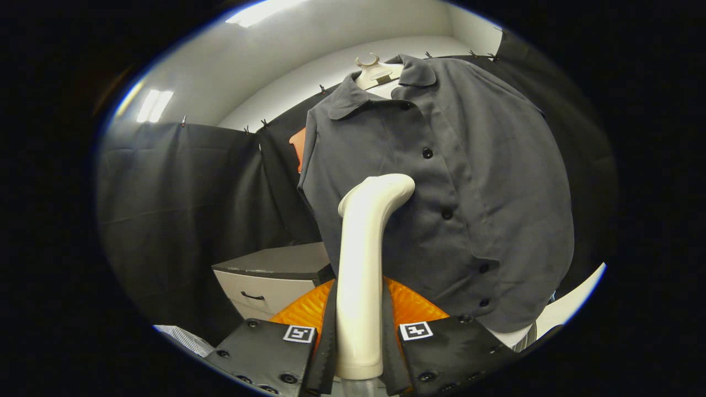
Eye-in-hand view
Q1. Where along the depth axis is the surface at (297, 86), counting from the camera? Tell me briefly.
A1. Close to 1452 mm.

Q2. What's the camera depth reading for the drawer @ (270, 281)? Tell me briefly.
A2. Depth: 364 mm.

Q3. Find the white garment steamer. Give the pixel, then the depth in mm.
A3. (361, 264), 116 mm

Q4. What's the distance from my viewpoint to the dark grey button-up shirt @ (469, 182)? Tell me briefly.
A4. I'd say 206 mm.

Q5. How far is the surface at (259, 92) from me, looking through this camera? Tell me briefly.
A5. 1647 mm or so.

